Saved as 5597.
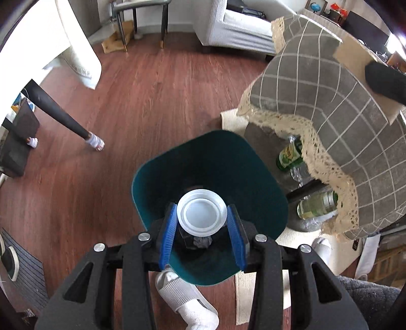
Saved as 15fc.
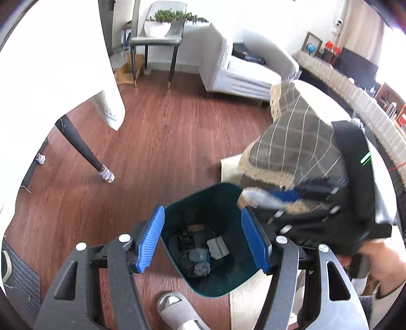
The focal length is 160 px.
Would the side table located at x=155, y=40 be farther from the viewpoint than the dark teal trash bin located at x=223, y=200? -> yes
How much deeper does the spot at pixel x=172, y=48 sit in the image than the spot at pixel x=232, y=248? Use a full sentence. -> Compared with the spot at pixel x=232, y=248, the spot at pixel x=172, y=48 is farther from the lens by 72.0 cm.
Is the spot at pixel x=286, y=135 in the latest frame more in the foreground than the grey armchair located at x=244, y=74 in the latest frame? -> yes
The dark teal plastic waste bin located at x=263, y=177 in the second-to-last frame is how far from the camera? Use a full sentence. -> The depth of the dark teal plastic waste bin located at x=263, y=177 in the second-to-last frame is 27.8 cm.
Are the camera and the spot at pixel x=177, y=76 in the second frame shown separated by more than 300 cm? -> no
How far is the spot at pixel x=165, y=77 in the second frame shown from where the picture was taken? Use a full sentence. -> From the look of it, the spot at pixel x=165, y=77 in the second frame shown is 128.5 cm from the camera.
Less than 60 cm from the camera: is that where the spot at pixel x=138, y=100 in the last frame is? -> no
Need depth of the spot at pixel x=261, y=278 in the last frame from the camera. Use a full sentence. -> The distance from the camera to the spot at pixel x=261, y=278 in the last frame is 47.3 cm.
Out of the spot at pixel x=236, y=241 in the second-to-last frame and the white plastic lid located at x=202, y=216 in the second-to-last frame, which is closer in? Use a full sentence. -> Between the spot at pixel x=236, y=241 in the second-to-last frame and the white plastic lid located at x=202, y=216 in the second-to-last frame, the lens is nearest to the spot at pixel x=236, y=241 in the second-to-last frame.
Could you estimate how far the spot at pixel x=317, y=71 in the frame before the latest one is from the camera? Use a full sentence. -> In camera coordinates, the spot at pixel x=317, y=71 in the frame before the latest one has a depth of 13.5 cm.
